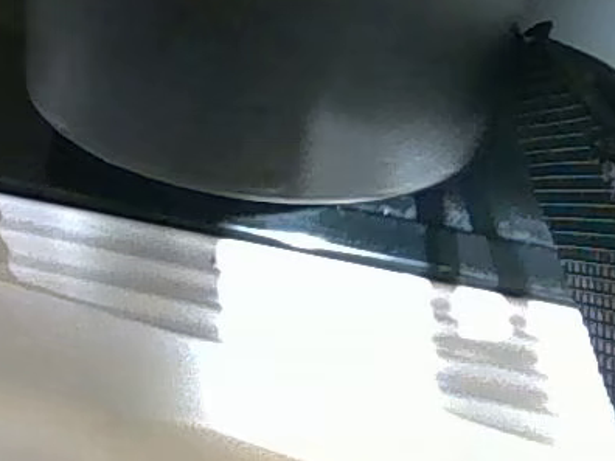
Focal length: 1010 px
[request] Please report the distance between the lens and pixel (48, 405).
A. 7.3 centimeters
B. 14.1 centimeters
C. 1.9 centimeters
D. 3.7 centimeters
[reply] B
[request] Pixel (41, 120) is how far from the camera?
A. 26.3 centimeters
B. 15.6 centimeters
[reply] B
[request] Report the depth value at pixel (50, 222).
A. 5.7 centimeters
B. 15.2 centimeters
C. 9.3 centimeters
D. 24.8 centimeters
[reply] B
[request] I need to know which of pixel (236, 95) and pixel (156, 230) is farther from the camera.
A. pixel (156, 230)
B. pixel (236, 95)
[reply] A
